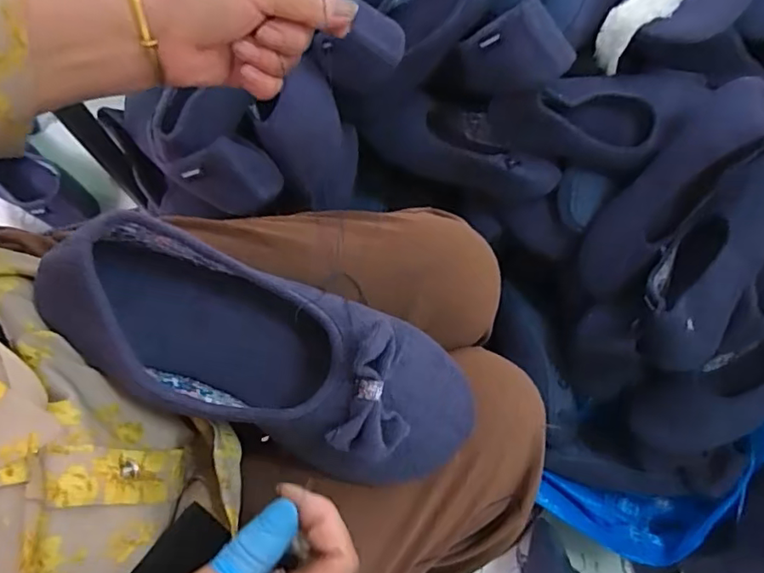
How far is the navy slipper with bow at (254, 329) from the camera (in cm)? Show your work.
Edge pixels: (42, 257), (466, 439)
True span: about 25.7 cm
Span in pixels = sqrt((466 - 42)^2 + (439 - 257)^2) = 461 px
Focal length: about 560 px
Distance = focal length * true span / span in pixels = 560 * 25.7 / 461 = 31.2 cm
